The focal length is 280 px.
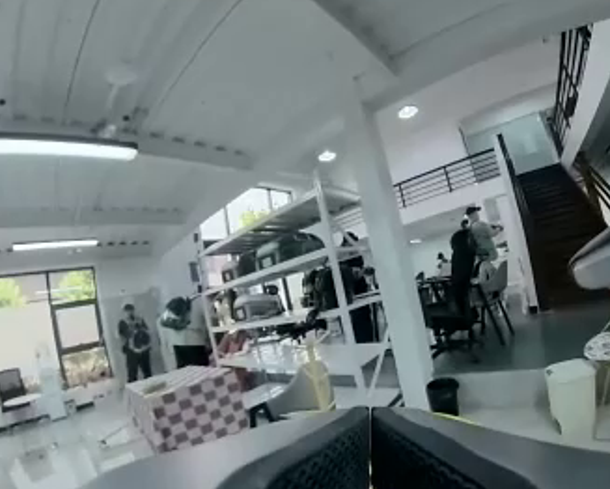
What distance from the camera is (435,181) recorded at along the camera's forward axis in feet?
23.74

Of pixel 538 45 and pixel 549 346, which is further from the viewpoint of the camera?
pixel 538 45

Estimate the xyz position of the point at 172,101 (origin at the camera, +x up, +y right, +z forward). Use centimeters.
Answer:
(115.4, -110.3, 216.6)

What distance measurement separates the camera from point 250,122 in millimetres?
2677

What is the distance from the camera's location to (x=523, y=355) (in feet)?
5.49

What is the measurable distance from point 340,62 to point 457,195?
5.80 metres

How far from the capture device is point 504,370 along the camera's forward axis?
156.1 centimetres

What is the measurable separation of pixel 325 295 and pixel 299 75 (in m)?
1.76

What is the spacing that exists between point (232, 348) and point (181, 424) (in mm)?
2172

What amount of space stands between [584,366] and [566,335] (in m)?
0.97

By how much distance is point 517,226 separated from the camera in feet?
9.22

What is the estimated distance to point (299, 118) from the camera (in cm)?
270.1

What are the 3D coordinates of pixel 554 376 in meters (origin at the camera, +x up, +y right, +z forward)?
(-0.725, 1.352, 1.063)

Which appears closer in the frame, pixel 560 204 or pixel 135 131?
pixel 135 131

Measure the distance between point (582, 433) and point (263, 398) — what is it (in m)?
2.77

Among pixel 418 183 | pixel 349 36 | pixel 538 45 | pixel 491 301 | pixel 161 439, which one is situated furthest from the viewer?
pixel 418 183

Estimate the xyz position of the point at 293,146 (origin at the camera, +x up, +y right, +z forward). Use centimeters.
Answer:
(96.7, -12.7, 276.1)

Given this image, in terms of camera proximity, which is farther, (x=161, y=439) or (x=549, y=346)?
(x=549, y=346)

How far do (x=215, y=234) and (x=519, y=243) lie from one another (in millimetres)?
6407

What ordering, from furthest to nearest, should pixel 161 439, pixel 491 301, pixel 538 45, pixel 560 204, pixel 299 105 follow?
pixel 538 45 → pixel 560 204 → pixel 299 105 → pixel 491 301 → pixel 161 439

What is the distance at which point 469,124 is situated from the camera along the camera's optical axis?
6.93 metres

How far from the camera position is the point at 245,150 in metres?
3.17

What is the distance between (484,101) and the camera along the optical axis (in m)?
6.29
